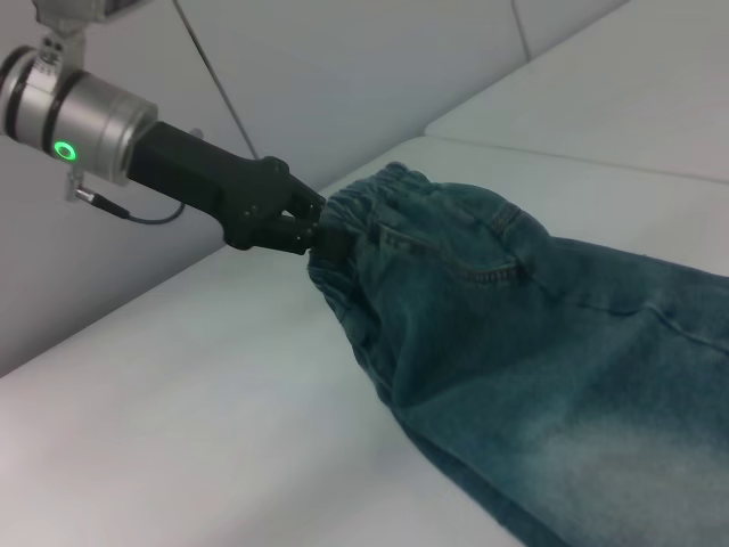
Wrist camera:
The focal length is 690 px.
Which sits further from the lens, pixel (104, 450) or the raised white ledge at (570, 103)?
The raised white ledge at (570, 103) is the farther one.
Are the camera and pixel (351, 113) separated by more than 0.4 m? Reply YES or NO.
YES
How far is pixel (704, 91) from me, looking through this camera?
I'd say 0.637 m.
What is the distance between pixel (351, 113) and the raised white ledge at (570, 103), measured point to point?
~0.253 m
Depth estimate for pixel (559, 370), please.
Around 0.390 m.
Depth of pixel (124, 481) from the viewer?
The depth is 0.485 m.
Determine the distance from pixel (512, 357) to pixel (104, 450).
About 0.323 m, straight-line.
